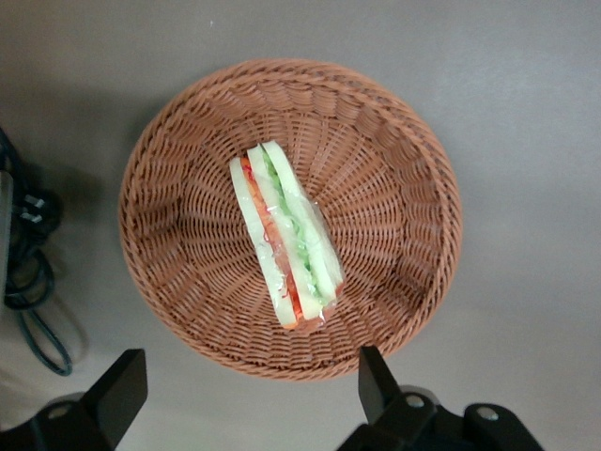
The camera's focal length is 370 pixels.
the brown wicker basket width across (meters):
0.286
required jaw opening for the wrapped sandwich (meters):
0.056
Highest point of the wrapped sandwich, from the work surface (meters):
0.131
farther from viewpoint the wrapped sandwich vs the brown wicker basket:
brown wicker basket
